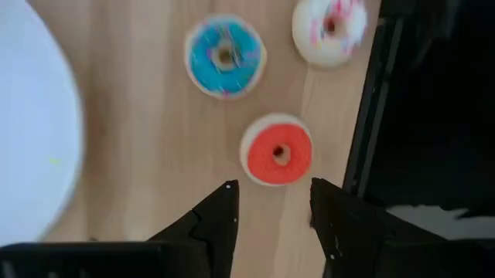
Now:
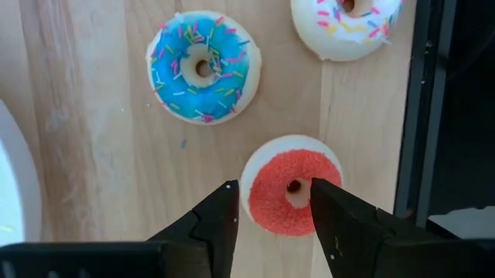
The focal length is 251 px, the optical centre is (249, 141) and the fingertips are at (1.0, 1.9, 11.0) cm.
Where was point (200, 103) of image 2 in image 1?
[223, 81]
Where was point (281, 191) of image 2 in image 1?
[270, 151]
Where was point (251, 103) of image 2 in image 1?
[256, 87]
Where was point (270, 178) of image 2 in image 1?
[263, 141]
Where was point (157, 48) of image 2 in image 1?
[197, 38]
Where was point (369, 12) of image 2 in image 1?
[343, 36]
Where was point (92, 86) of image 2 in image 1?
[138, 59]
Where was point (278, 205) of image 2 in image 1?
[266, 161]
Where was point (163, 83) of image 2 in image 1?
[198, 63]
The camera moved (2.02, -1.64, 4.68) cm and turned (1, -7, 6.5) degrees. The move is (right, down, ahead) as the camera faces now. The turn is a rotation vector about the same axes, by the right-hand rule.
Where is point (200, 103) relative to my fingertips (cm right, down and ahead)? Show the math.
In image 1: (223, 81)
Lens distortion: small
With the camera's turn undone = (223, 81) rotated by (-1, 7, -6.5) degrees = (247, 88)
Parallax in x = 247 - 200 = 47 px
Pixels from centre = 247 - 249 = -2 px
Depth = (focal length * move right - pixels from centre * move ahead) / parallax = (251 * 2.02 - (-2) * 4.68) / 47 = (507.02 - (-9.36)) / 47 = 516.38 / 47 = 11.0 cm
Right of the camera = (x - centre x) * depth / focal length = (200 - 249) * 11.0 / 251 = -2.1 cm
Down from the camera = (y - centre y) * depth / focal length = (103 - 141) * 11.0 / 251 = -1.7 cm
From the fingertips = (right, down, depth) - fingertips = (-2.1, -1.7, 11.0) - (1.0, 1.9, 11.0) = (-3.1, -3.6, 0.0) cm
Between the fingers? no
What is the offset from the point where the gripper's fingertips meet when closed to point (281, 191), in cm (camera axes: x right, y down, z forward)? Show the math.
In image 1: (270, 151)
Lens distortion: small
With the camera's turn undone = (270, 151) rotated by (-1, 7, -6.5) degrees = (303, 151)
Parallax in y = 151 - 191 = -40 px
Pixels from centre = 151 - 141 = 10 px
Depth = (focal length * move down - pixels from centre * move ahead) / parallax = (251 * (-1.64) - 10 * 4.68) / (-40) = (-411.64 - 46.8) / (-40) = -458.44 / (-40) = 11.5 cm
Right of the camera = (x - centre x) * depth / focal length = (281 - 249) * 11.5 / 251 = 1.5 cm
Down from the camera = (y - centre y) * depth / focal length = (191 - 141) * 11.5 / 251 = 2.3 cm
From the fingertips = (right, down, depth) - fingertips = (1.5, 2.3, 11.5) - (1.0, 1.9, 11.0) = (0.5, 0.4, 0.5) cm
Between the fingers? yes
